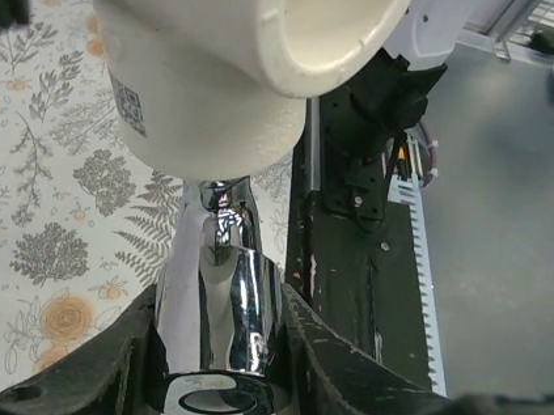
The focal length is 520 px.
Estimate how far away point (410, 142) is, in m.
0.599
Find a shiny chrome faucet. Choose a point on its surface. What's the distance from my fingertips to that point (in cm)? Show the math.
Where the fingertips would meet: at (219, 297), depth ≈ 14.9 cm
Shiny chrome faucet: at (216, 377), depth ≈ 10.2 cm
Forward = object depth − fingertip depth = 10.2 − 14.9 = -4.7 cm
Right of the fingertips ≈ 0.0 cm
Down from the fingertips ≈ 1.0 cm
Total distance = √(forward² + right² + down²) = √((-4.7)² + 0.0² + 1.0²) = 4.8 cm
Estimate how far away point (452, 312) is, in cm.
49.8
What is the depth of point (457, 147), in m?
0.624
